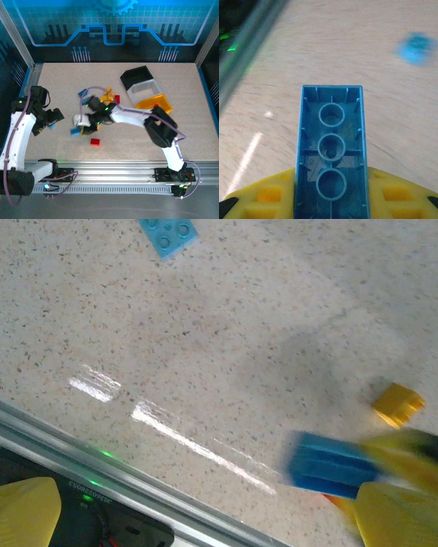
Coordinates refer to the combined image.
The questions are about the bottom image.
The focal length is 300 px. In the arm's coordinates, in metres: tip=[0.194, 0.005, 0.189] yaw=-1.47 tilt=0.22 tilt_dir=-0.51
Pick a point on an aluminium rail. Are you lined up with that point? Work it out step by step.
Aluminium rail: pixel (148, 507)
Going straight down, the gripper lands at: (182, 366)
Offset right in the image ~ -0.038 m
Offset up in the image ~ -0.148 m
Image right, in the arm's axes = (cos(yaw), sin(yaw)) = (cos(-1.47), sin(-1.47)) = (0.101, -0.995)
Image up, in the arm's axes = (-sin(yaw), cos(yaw)) = (0.995, 0.101)
Move = offset right * image right + offset up * image up = -0.038 * (0.101, -0.995) + (-0.148) * (0.995, 0.101) = (-0.151, 0.023) m
Target = tip + move = (0.194, 0.005) + (-0.151, 0.023) = (0.043, 0.028) m
Length of the move = sqrt((-0.151)**2 + 0.023**2) = 0.153 m
Lined up (within 0.02 m)? 0.153 >= 0.02, so no
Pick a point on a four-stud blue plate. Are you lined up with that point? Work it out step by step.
Four-stud blue plate: pixel (166, 227)
Going straight down, the gripper lands at: (182, 366)
Offset right in the image ~ -0.009 m
Offset up in the image ~ 0.105 m
Image right, in the arm's axes = (cos(yaw), sin(yaw)) = (cos(-1.47), sin(-1.47)) = (0.101, -0.995)
Image up, in the arm's axes = (-sin(yaw), cos(yaw)) = (0.995, 0.101)
Move = offset right * image right + offset up * image up = -0.009 * (0.101, -0.995) + 0.105 * (0.995, 0.101) = (0.104, 0.020) m
Target = tip + move = (0.194, 0.005) + (0.104, 0.020) = (0.298, 0.025) m
Length of the move = sqrt(0.104**2 + 0.020**2) = 0.106 m
Lined up (within 0.02 m)? 0.106 >= 0.02, so no
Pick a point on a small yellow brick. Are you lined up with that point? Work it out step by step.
Small yellow brick: pixel (398, 404)
Going straight down, the gripper lands at: (182, 366)
Offset right in the image ~ 0.191 m
Offset up in the image ~ -0.034 m
Image right, in the arm's axes = (cos(yaw), sin(yaw)) = (cos(-1.47), sin(-1.47)) = (0.101, -0.995)
Image up, in the arm's axes = (-sin(yaw), cos(yaw)) = (0.995, 0.101)
Move = offset right * image right + offset up * image up = 0.191 * (0.101, -0.995) + (-0.034) * (0.995, 0.101) = (-0.015, -0.193) m
Target = tip + move = (0.194, 0.005) + (-0.015, -0.193) = (0.179, -0.188) m
Length of the move = sqrt((-0.015)**2 + (-0.193)**2) = 0.194 m
Lined up (within 0.02 m)? 0.194 >= 0.02, so no
